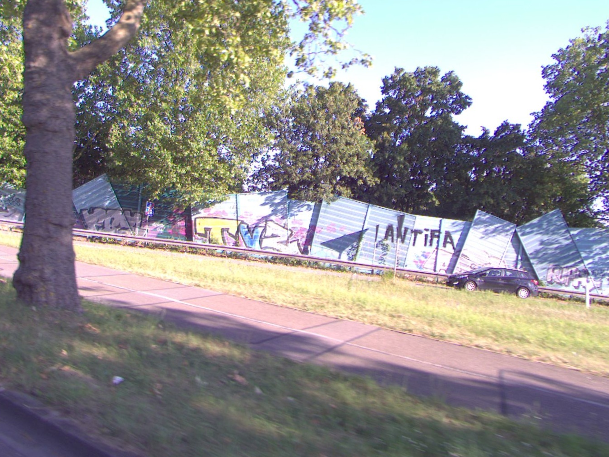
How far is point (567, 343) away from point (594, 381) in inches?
129

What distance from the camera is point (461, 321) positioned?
10898 millimetres

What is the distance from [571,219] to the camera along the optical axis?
35.6m

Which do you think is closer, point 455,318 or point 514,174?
point 455,318

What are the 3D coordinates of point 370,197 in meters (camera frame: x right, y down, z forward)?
(4.53, -2.05, 31.38)

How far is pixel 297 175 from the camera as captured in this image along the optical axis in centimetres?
3053

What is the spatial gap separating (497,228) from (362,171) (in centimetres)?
917

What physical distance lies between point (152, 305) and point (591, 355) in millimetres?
8702

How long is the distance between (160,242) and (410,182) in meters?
18.9

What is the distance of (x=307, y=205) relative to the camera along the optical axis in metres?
29.5

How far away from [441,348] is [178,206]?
2444cm

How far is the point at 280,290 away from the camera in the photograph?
12632mm

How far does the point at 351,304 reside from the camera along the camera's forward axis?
11.3 meters

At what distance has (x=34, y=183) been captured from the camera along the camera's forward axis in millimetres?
4967

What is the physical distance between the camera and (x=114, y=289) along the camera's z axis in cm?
949

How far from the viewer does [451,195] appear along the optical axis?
124 ft

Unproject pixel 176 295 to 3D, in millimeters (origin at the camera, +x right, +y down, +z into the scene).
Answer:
(-2824, 1412, 9604)

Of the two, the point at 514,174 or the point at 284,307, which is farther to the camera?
the point at 514,174

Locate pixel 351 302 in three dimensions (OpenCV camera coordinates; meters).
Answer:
(1.23, 1.89, 11.96)

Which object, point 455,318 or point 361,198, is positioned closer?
point 455,318

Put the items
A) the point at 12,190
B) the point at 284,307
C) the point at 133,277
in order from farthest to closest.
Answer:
the point at 12,190
the point at 133,277
the point at 284,307

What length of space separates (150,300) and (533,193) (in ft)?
101

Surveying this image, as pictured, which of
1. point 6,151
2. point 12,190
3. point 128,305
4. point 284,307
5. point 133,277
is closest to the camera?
point 128,305
